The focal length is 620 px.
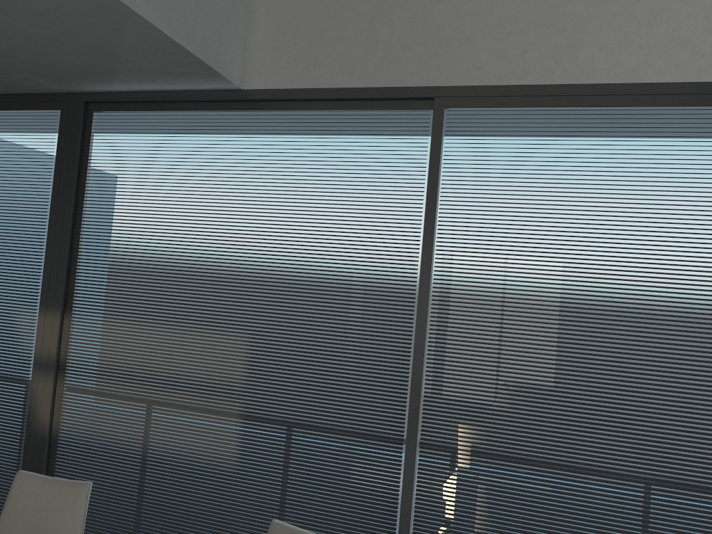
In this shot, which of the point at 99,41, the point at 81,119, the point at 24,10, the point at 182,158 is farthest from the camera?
the point at 81,119

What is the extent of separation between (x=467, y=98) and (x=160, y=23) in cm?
132

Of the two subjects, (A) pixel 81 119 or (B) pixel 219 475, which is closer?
(B) pixel 219 475

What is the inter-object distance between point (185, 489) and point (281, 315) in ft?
3.26

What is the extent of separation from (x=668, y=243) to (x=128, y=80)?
261cm

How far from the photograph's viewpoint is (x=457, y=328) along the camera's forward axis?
8.78ft

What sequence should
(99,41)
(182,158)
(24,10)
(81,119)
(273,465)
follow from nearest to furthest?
(24,10) → (99,41) → (273,465) → (182,158) → (81,119)

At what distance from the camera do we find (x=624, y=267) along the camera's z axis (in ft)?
8.22

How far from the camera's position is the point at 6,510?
226cm

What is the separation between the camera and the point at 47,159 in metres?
3.41

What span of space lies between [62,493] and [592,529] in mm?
2046

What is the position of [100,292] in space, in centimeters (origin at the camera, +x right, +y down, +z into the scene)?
(-134, 13, 323)

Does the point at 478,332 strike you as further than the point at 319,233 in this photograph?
No

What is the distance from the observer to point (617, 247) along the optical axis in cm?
251

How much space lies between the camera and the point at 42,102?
135 inches

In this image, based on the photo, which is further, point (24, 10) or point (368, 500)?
point (368, 500)

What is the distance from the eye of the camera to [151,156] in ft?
10.6

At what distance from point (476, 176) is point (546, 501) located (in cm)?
140

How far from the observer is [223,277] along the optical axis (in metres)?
3.03

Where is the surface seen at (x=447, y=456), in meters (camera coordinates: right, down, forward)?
(0.39, 0.82, 2.65)

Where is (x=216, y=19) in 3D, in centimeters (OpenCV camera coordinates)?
(-63, -113, 281)

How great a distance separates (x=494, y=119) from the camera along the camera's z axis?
2.70 m

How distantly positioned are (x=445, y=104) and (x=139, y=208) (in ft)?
5.45
